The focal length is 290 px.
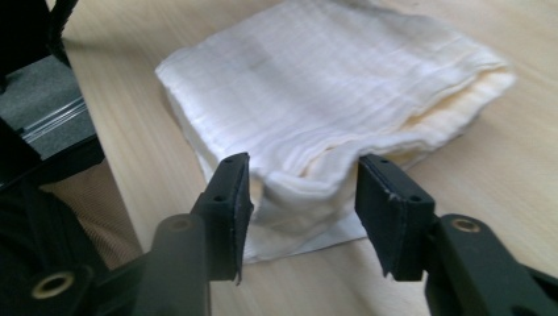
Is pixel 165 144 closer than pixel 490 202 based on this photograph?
No

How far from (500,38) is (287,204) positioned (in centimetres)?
17.9

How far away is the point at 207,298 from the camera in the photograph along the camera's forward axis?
5.1cm

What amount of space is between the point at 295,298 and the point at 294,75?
115mm

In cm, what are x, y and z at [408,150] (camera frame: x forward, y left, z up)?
(10.8, -5.0, 0.3)

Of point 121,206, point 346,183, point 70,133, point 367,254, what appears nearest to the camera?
point 346,183

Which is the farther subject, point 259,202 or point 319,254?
point 319,254

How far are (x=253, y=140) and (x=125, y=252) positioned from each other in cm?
15.2

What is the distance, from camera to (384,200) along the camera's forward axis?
0.260ft

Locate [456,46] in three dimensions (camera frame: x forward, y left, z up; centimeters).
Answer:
(13.7, -8.6, 5.4)

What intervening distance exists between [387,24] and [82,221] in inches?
10.45

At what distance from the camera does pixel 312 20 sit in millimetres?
175

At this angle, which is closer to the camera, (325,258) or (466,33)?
(325,258)

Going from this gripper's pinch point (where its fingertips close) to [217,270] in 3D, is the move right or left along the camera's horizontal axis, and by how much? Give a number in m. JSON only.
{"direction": "left", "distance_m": 0.025}

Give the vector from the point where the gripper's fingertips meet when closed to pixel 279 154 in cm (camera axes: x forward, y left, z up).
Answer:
(0.5, 0.8, 1.0)

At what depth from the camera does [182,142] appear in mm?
170

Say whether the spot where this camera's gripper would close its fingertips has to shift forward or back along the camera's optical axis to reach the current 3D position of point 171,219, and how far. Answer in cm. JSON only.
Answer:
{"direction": "back", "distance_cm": 4.2}

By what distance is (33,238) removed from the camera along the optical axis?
208mm

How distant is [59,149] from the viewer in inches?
43.91

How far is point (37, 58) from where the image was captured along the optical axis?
1.26 m

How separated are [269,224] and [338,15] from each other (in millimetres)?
134

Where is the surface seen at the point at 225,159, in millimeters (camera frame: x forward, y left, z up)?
(99, 18, 0)

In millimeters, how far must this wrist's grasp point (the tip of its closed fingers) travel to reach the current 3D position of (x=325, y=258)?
41

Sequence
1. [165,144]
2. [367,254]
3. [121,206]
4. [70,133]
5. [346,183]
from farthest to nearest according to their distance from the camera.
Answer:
[70,133] → [121,206] → [165,144] → [367,254] → [346,183]

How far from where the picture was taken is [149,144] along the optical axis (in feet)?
0.57

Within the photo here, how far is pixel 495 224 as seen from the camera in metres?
0.12

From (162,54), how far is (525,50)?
0.784 ft
